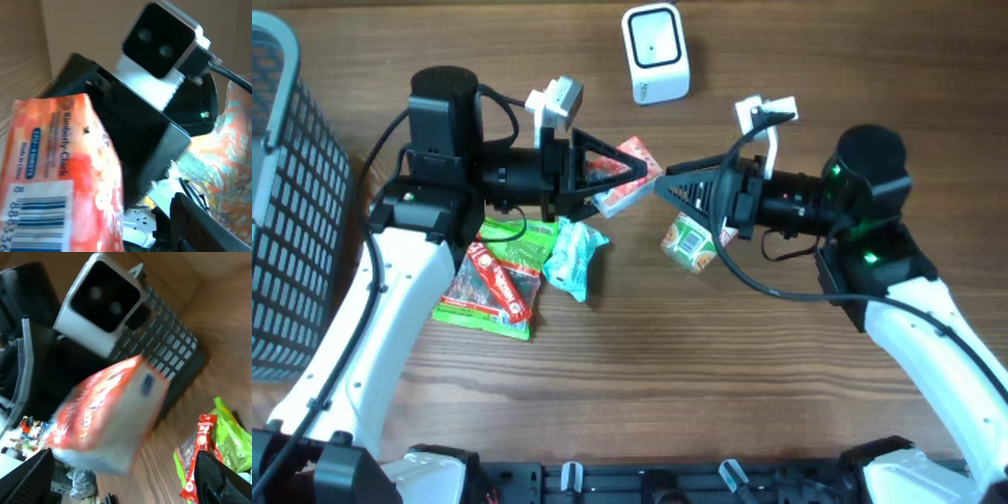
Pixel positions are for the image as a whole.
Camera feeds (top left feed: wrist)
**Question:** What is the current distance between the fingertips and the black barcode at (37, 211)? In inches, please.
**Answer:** Roughly 1.7 in

